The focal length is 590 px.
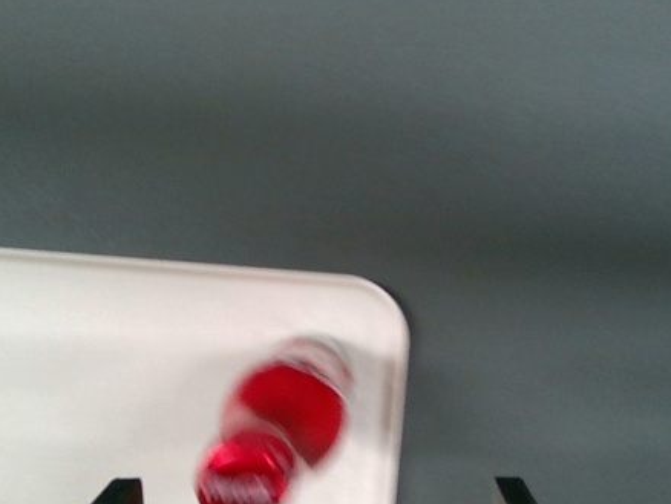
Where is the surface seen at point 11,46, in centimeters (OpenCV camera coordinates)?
(-19.7, -12.5, 36.8)

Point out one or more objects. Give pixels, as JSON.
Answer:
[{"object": "coke bottle", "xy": [273, 432]}]

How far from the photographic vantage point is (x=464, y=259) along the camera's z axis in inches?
13.93

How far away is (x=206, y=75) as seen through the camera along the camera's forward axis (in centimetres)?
36.4

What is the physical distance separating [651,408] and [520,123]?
0.623 feet

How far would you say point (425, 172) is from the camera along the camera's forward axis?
1.172 feet

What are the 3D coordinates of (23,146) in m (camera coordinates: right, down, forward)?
(-0.189, -0.064, 0.365)

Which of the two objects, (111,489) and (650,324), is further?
(650,324)

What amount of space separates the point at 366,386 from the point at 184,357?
111 millimetres

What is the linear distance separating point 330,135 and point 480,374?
0.17 meters

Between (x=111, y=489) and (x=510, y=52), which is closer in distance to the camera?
(x=111, y=489)

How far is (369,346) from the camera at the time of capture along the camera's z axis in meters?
0.35

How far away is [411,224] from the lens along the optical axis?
0.36 meters

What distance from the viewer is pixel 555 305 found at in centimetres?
35.1

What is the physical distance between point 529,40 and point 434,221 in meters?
0.12

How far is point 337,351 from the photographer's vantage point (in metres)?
0.35

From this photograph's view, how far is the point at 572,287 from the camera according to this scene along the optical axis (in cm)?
35.1
